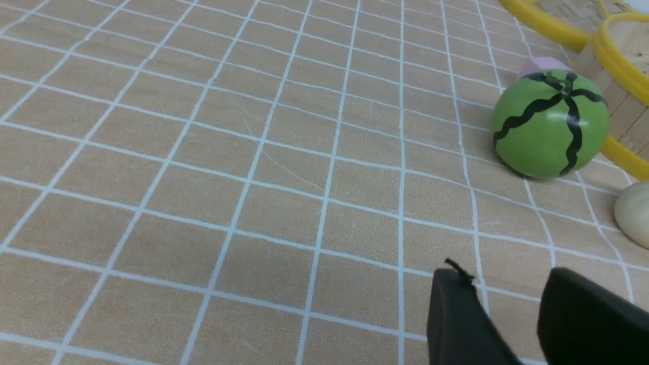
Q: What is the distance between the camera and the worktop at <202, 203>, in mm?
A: It's roughly 252 millimeters from the lens.
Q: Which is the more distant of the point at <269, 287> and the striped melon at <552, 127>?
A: The striped melon at <552, 127>, it's more distant.
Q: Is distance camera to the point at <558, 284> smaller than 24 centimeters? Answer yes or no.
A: yes
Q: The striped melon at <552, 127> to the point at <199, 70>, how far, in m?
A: approx 0.247 meters
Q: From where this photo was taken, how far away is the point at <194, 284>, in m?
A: Depth: 0.218 meters.
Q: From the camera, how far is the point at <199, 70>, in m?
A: 0.337 meters, roughly.
